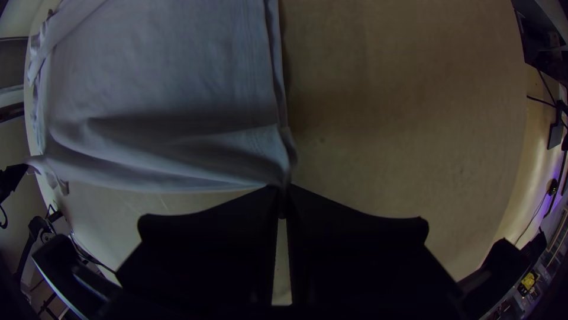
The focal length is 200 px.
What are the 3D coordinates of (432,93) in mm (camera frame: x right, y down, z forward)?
(118, -33, 127)

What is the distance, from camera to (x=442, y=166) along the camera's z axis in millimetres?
138

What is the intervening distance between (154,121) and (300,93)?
4.63 inches

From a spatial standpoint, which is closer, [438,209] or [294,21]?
[294,21]

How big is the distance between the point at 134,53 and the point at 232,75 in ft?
0.349

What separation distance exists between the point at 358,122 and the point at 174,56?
150 mm

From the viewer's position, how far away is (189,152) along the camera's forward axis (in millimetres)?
140

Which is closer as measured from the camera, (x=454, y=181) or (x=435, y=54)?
(x=435, y=54)

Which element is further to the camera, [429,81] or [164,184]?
[164,184]

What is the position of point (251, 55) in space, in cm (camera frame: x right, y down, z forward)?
(-2.2, -5.5, 13.3)

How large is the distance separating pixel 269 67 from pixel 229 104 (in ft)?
0.123

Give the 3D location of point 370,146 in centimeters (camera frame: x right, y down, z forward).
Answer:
(6.4, 0.8, 14.1)

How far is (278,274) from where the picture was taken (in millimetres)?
183

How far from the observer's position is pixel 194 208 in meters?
0.163

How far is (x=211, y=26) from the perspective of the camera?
13.0 cm

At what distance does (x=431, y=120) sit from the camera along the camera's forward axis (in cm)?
13.1

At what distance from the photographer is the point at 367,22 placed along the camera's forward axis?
0.121 metres

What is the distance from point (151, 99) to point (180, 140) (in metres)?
0.043

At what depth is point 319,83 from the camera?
13.5 cm

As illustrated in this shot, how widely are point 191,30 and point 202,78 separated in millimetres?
44

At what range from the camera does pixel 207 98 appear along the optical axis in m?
0.134
